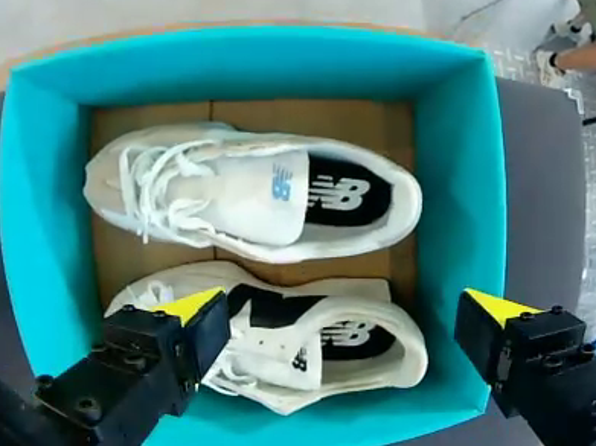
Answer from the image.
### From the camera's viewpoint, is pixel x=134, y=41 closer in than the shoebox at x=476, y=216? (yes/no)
Yes

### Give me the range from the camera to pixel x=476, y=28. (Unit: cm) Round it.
109 centimetres

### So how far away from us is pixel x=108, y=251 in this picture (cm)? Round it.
30 centimetres

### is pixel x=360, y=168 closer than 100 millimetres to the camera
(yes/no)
No

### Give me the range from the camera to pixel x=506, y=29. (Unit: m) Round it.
1.10 metres

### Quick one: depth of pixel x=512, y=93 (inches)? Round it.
13 inches

